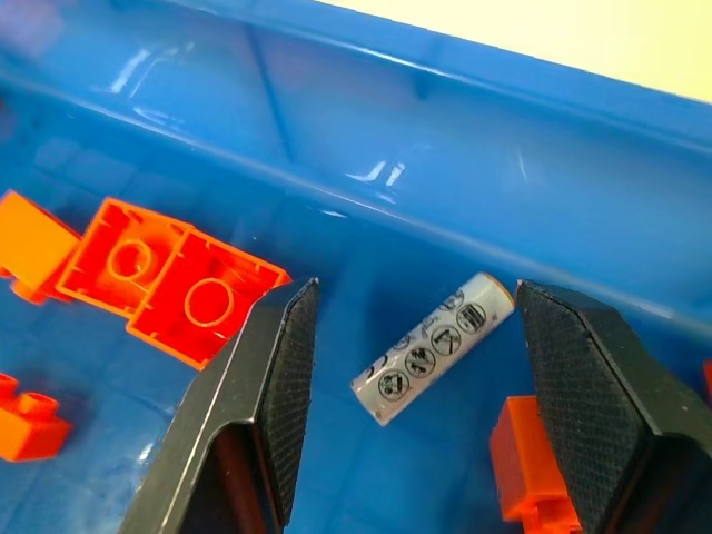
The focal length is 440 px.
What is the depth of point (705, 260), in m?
0.10
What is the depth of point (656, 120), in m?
0.08
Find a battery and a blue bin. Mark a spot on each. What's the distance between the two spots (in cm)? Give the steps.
Battery: pixel (481, 305), depth ≈ 12.8 cm
Blue bin: pixel (335, 184), depth ≈ 14.7 cm
Gap across the image ≈ 5.8 cm
Depth gap = 14.7 - 12.8 = 1.9 cm
Total distance = √(gap across the image² + depth gap²) = √(5.8² + 1.9²) = 6.1 cm
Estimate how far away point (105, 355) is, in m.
0.14
